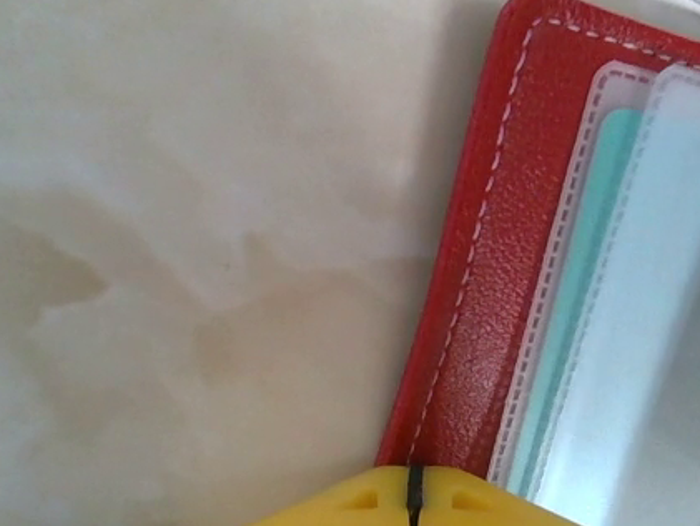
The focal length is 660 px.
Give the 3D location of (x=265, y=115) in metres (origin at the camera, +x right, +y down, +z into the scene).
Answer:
(-0.010, -0.017, 0.076)

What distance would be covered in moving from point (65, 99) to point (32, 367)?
30 mm

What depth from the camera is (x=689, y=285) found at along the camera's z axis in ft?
0.29

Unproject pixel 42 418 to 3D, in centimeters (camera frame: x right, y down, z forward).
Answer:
(-3.6, 1.8, 7.9)

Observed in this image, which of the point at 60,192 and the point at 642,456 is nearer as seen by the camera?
the point at 60,192

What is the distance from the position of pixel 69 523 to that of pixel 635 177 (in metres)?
0.08

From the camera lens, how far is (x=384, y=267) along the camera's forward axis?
0.280 ft

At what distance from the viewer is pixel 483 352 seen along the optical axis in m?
0.09

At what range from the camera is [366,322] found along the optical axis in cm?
8.7

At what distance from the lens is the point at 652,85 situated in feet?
0.26

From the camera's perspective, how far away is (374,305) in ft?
0.28

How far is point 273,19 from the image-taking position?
74 millimetres

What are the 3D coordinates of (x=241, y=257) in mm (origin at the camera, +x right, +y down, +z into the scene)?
(-13, -1, 80)

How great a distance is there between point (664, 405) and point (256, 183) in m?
0.07

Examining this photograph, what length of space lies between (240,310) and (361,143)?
0.99 inches

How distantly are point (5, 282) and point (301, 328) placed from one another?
34mm

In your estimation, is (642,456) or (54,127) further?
(642,456)

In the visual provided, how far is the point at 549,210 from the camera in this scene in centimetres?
8.1

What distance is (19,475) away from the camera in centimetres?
8.0

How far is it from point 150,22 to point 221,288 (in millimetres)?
31
